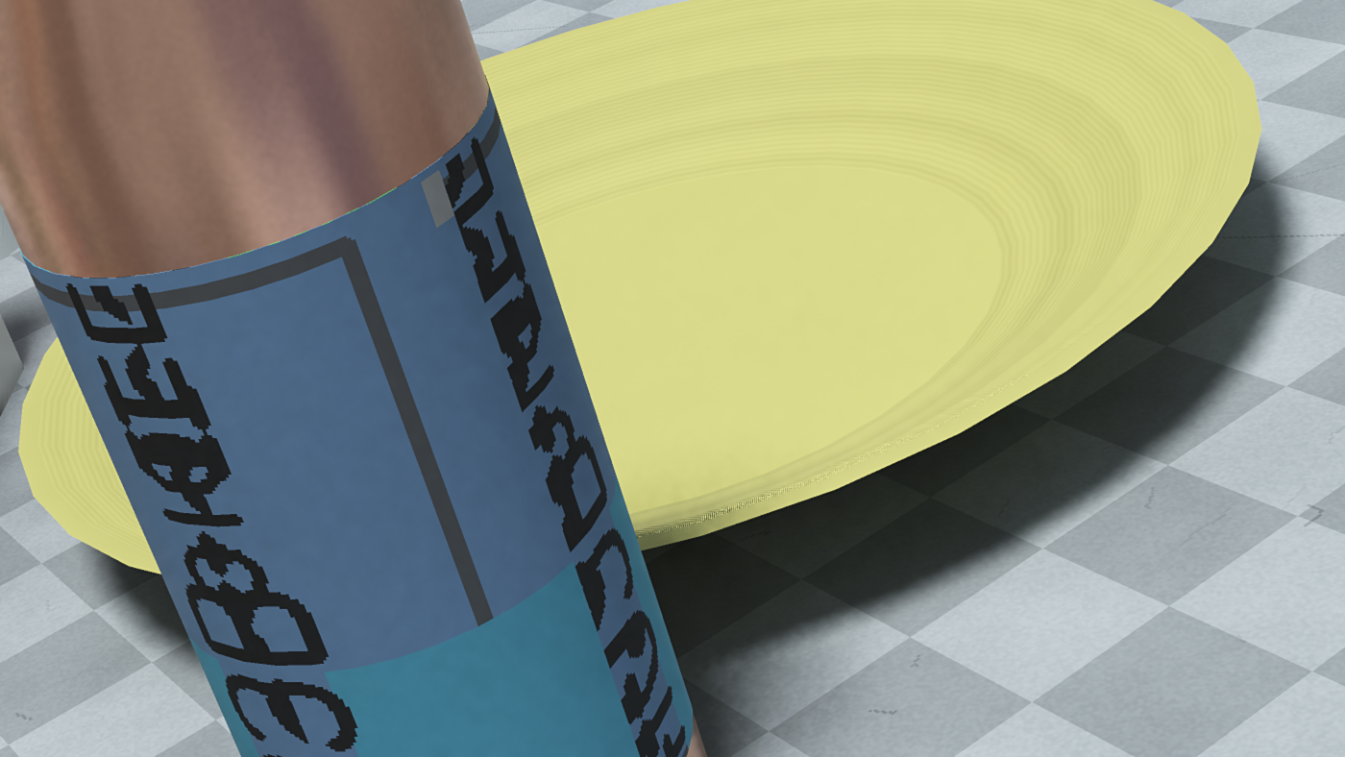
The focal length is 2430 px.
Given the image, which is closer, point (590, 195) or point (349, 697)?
point (349, 697)

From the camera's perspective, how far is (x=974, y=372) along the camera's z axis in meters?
0.345

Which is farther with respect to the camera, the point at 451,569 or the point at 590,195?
the point at 590,195

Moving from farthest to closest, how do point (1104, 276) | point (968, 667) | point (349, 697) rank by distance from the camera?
1. point (1104, 276)
2. point (968, 667)
3. point (349, 697)

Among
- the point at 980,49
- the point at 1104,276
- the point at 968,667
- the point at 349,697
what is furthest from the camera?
the point at 980,49

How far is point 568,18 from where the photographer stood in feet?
1.824

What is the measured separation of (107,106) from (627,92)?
0.820 ft

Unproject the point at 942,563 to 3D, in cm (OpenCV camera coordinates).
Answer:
(3.6, 2.4, 32.0)

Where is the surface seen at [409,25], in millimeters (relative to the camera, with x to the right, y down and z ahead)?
(-25, -33, 227)

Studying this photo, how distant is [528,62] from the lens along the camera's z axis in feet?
1.544

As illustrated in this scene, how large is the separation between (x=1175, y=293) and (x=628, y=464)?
0.285 ft

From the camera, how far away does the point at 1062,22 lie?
0.420m

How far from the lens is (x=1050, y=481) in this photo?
331mm

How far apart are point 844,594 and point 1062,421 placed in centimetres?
4.6

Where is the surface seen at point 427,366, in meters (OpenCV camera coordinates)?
(-0.024, -0.001, 0.234)

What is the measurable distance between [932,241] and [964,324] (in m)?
0.031

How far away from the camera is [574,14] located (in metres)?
0.557

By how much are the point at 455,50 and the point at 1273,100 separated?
22.1 centimetres

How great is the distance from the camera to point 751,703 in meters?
0.304

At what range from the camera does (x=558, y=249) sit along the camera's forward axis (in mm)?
433

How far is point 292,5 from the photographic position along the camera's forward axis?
0.717 ft

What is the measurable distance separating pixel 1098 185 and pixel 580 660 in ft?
0.521

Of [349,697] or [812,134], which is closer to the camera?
[349,697]
